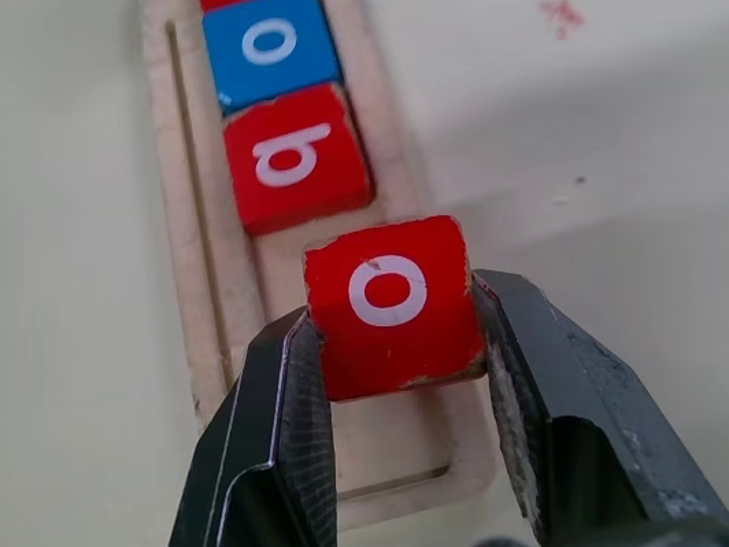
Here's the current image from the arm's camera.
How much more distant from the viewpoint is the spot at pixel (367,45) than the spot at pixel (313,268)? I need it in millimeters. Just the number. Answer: 36
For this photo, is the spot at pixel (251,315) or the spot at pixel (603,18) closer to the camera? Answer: spot at pixel (251,315)
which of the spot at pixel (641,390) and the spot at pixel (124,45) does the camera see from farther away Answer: spot at pixel (124,45)
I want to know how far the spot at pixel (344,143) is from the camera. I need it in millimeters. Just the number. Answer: 120
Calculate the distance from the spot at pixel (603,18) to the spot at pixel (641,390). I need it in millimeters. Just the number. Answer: 112
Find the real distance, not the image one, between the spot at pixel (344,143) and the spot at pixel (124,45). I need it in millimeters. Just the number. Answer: 68
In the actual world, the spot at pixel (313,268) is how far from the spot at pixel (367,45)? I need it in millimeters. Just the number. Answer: 66
